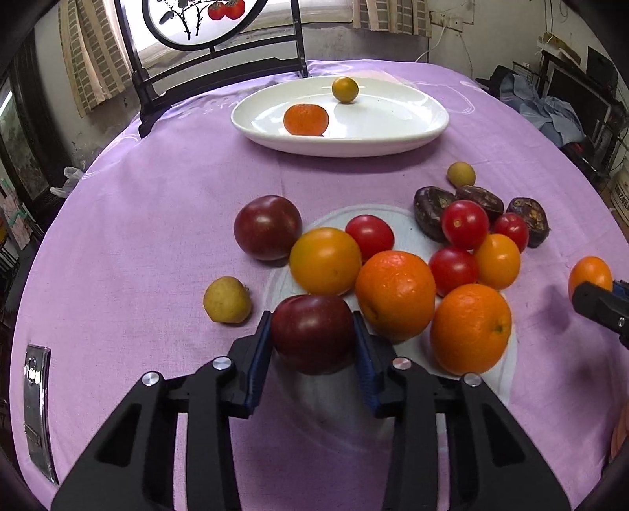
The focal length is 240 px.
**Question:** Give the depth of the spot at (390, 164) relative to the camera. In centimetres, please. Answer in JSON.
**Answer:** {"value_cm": 20.4}

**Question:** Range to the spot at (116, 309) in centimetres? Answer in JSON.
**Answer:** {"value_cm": 14.2}

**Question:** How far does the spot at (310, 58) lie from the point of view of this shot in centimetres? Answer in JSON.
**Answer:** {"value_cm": 80.0}

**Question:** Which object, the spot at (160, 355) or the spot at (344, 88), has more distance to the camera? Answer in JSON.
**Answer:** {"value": "spot at (344, 88)"}

